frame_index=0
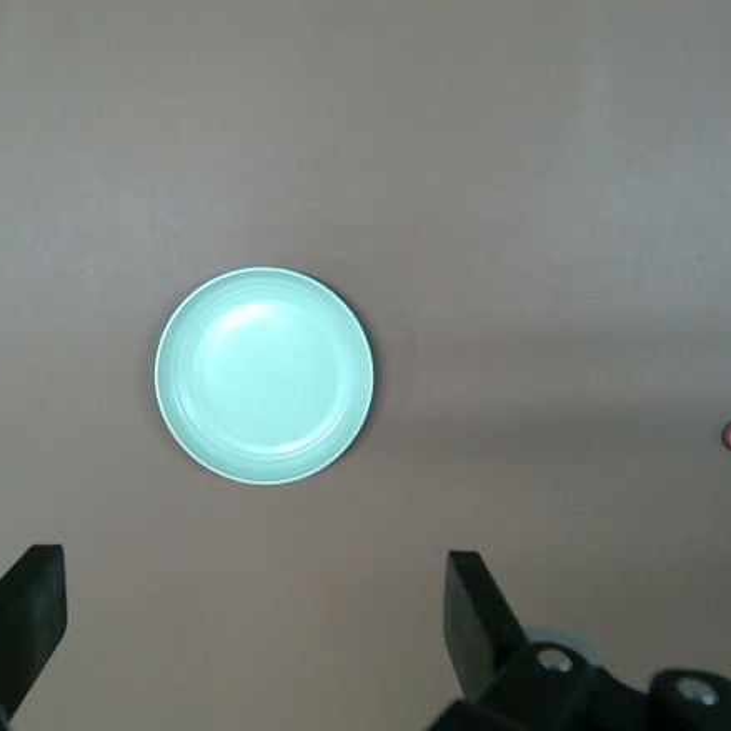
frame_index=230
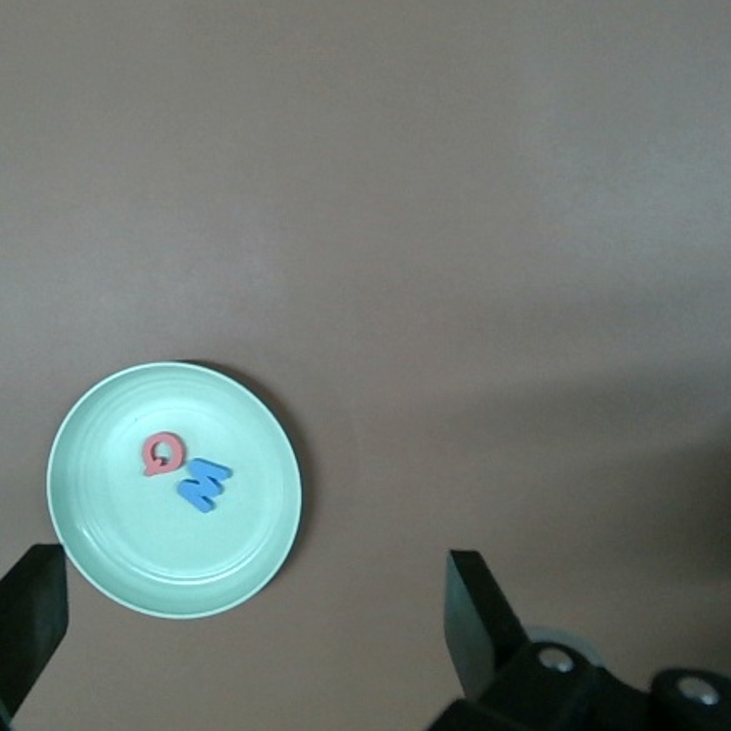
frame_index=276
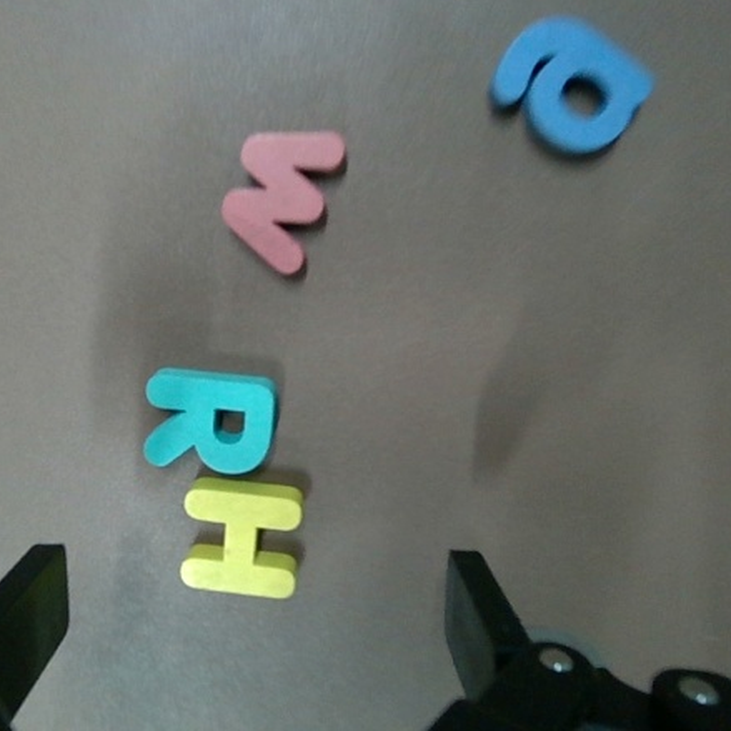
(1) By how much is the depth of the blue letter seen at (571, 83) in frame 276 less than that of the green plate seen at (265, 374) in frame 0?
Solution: 453mm
